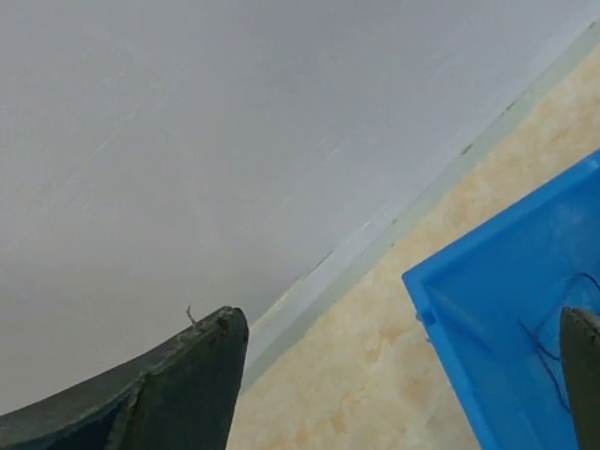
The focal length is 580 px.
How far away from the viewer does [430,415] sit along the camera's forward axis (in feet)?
1.424

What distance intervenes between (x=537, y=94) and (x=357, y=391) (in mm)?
309

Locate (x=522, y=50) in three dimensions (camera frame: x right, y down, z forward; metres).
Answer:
(0.201, -0.158, 0.502)

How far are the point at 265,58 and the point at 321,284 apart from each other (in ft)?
0.747

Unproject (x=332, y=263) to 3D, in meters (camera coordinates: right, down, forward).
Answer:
(0.032, 0.037, 0.553)

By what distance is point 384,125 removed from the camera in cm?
48.7

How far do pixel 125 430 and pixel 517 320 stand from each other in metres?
0.382

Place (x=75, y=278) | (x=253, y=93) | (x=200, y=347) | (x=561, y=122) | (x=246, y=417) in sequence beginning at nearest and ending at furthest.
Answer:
(x=200, y=347) < (x=253, y=93) < (x=75, y=278) < (x=561, y=122) < (x=246, y=417)

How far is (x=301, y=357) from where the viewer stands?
530mm

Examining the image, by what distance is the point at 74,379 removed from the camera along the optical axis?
0.501 m

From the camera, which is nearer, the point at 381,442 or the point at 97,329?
the point at 381,442

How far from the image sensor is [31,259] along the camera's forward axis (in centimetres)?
42.2

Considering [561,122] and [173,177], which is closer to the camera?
[173,177]

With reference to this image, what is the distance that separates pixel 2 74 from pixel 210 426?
289mm

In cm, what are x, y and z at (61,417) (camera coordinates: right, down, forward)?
(-3.3, 2.7, 8.6)

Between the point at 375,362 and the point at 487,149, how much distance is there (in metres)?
0.214

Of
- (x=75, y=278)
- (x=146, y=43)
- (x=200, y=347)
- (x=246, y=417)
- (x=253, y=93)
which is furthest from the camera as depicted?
(x=246, y=417)

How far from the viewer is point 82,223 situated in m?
0.422

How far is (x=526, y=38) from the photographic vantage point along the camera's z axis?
1.624ft

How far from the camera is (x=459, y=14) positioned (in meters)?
0.449

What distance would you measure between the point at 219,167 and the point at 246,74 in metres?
0.073

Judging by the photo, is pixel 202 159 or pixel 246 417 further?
pixel 246 417

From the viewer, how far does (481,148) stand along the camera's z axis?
0.518 metres
